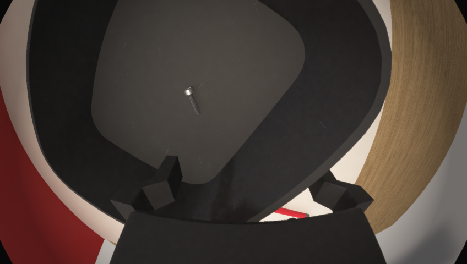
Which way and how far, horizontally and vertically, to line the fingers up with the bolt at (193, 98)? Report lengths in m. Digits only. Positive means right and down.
-0.040, -0.049
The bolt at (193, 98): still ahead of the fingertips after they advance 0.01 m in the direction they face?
Yes
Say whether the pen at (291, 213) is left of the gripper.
No
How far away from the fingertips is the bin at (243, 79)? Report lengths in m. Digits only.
0.067
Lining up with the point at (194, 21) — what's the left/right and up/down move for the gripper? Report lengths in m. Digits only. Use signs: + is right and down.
-0.036, -0.106
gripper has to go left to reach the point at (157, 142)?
Yes
